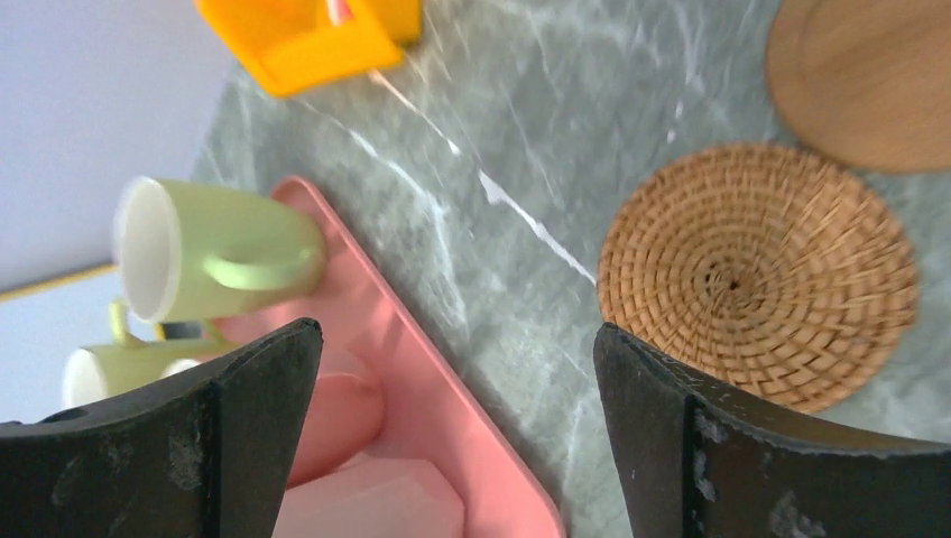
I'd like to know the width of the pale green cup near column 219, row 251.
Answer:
2.9 inches
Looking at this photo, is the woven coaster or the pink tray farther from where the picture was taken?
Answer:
The pink tray
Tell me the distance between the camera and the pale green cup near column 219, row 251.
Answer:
10.1 inches
